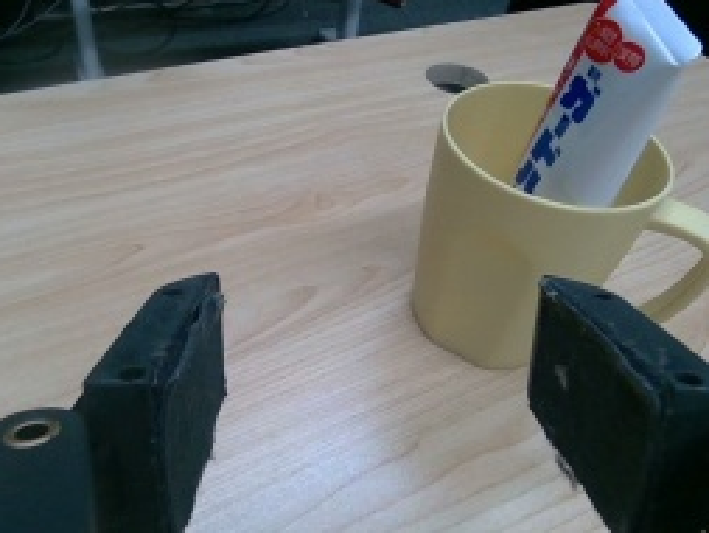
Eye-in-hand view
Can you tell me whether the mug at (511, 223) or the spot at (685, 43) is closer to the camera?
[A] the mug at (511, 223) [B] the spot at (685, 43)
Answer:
[B]
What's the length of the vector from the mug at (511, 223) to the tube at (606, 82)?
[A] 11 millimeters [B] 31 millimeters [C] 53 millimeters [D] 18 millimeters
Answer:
[C]
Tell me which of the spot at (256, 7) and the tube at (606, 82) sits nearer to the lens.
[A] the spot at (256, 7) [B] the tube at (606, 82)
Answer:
[B]
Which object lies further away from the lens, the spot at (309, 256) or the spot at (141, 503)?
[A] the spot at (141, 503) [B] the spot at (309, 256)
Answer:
[B]
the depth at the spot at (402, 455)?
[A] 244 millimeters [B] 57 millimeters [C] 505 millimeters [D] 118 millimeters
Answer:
[A]
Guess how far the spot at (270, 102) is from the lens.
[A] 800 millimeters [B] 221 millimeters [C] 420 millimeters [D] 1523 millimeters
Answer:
[C]
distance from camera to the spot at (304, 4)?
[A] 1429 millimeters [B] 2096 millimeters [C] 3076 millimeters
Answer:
[B]
